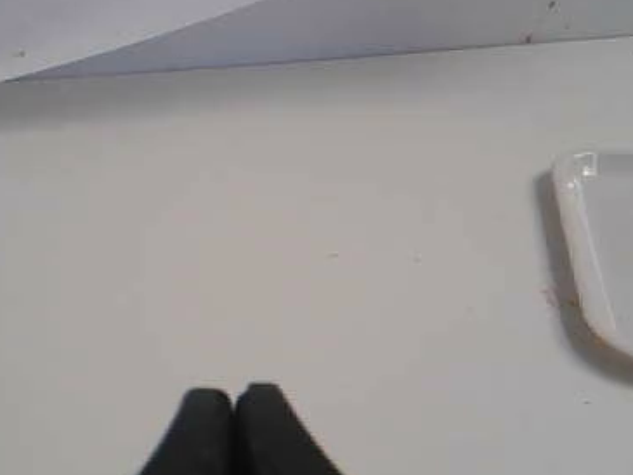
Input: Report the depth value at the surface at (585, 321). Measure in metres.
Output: around 0.418 m
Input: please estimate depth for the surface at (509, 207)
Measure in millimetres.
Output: around 498 mm
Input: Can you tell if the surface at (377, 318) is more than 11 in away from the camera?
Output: yes
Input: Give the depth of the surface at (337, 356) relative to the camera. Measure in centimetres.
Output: around 39.5 cm
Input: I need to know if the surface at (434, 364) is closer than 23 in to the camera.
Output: yes
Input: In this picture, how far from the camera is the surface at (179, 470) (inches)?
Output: around 3.9 in
